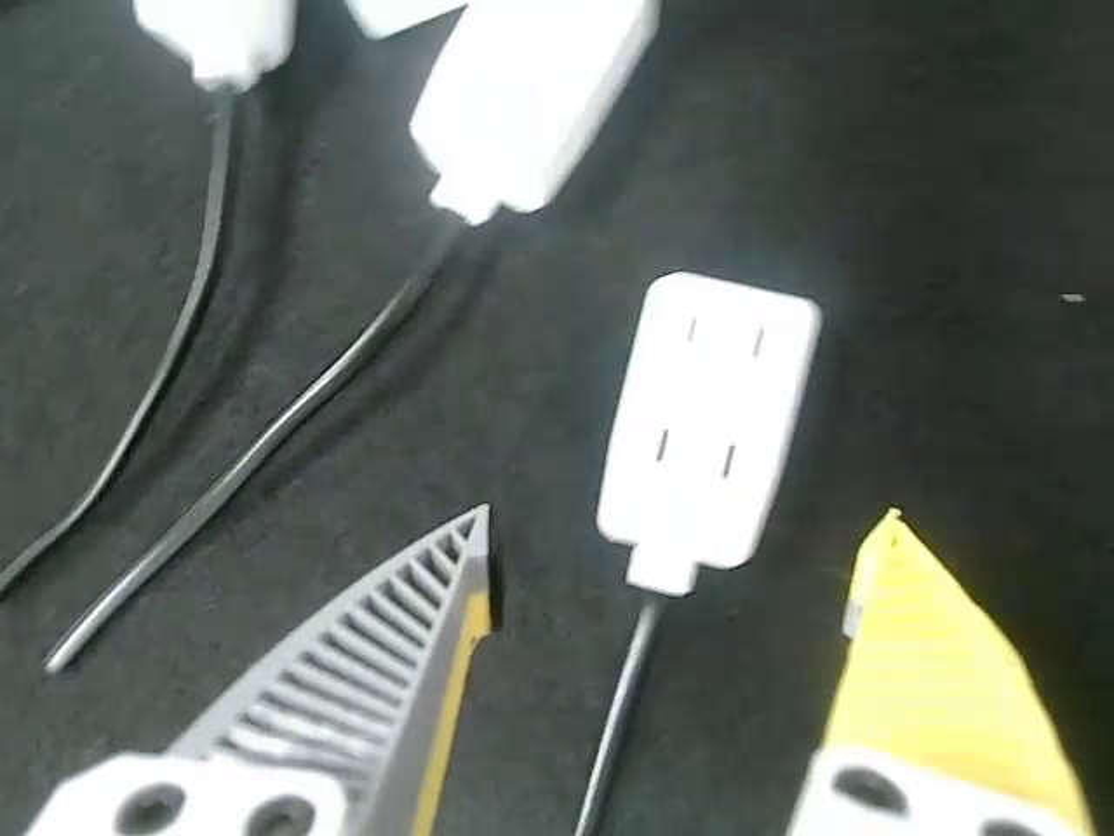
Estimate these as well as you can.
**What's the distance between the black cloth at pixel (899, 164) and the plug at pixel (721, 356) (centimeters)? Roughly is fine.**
6 centimeters

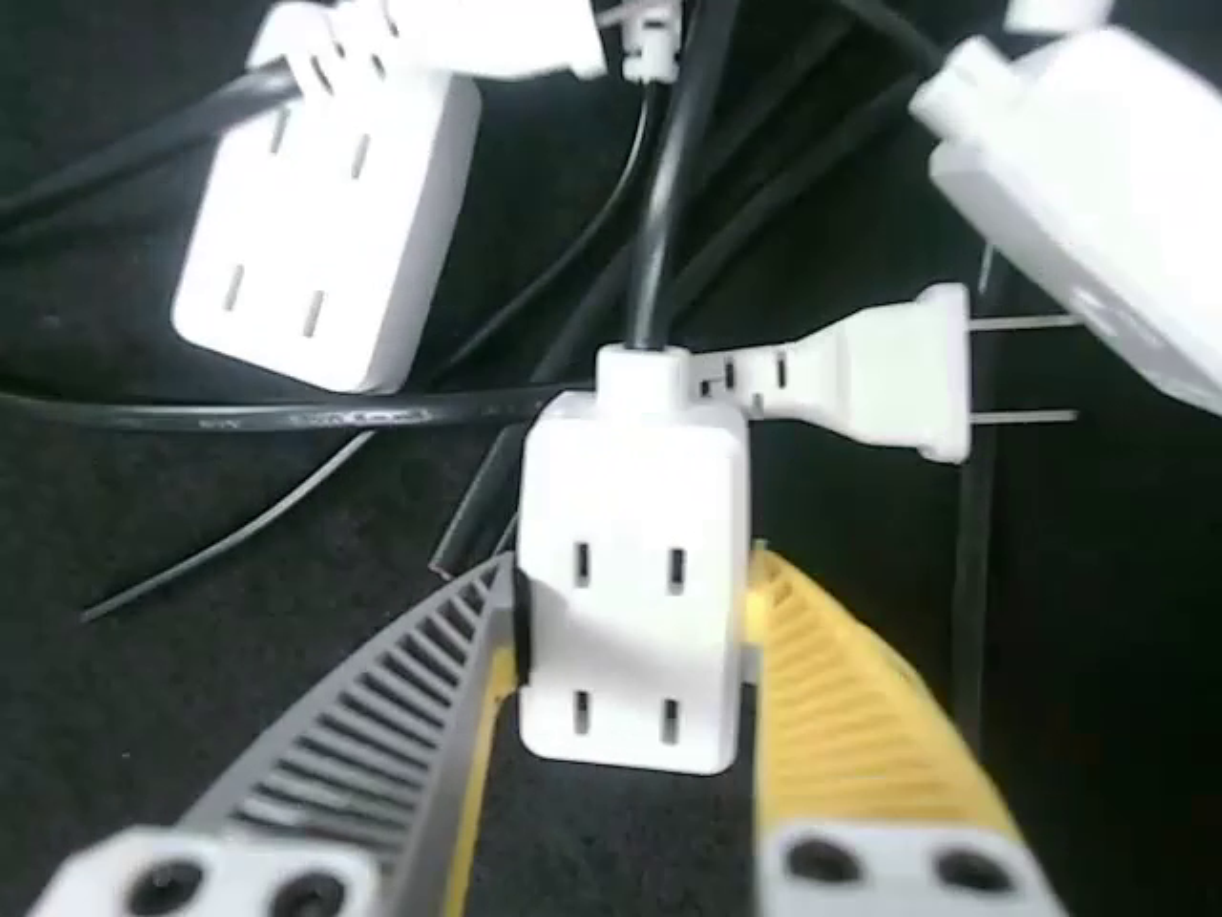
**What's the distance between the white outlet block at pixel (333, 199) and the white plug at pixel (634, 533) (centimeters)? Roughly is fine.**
6 centimeters

